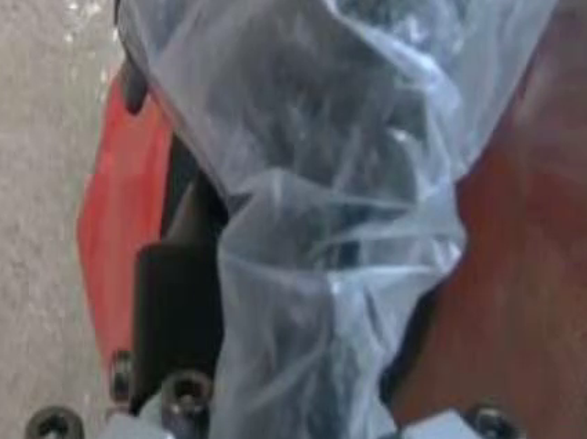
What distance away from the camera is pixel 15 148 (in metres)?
0.39

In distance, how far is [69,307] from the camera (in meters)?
0.40

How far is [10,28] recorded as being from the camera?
391 mm

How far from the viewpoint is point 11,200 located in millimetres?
385

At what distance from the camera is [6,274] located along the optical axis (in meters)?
0.38

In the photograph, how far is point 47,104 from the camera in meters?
0.40

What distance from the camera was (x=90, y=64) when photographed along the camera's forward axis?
0.41m

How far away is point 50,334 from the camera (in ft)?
1.29

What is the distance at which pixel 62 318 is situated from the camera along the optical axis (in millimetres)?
396
